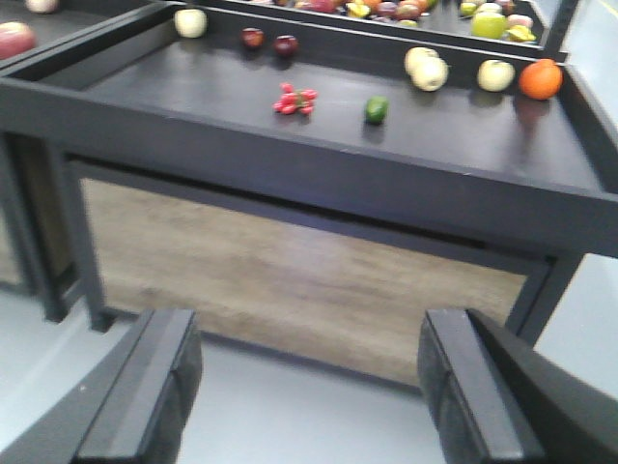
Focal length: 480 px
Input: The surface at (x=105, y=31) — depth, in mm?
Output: 1145
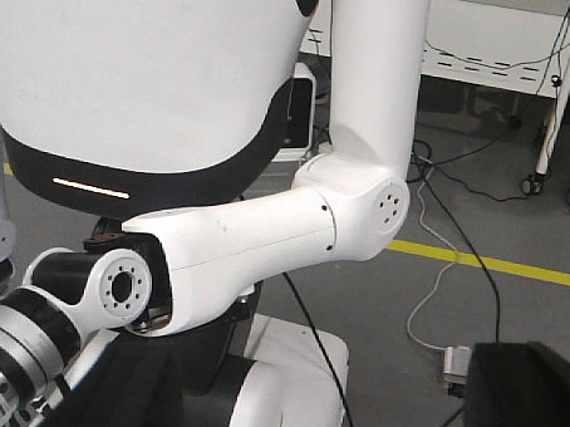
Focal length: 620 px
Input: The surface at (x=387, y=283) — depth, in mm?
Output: 1766
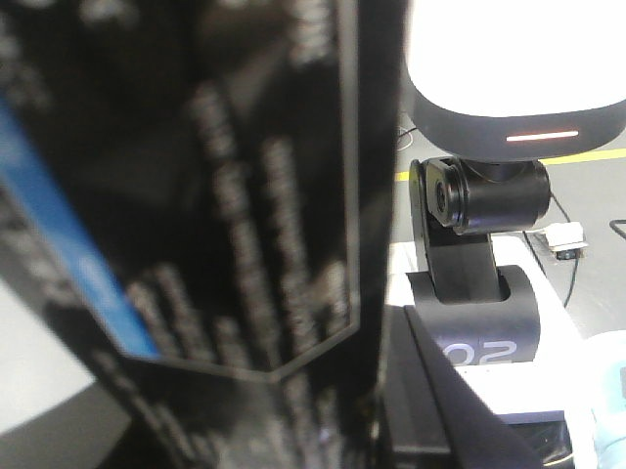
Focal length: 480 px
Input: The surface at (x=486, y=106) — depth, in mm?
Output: 511
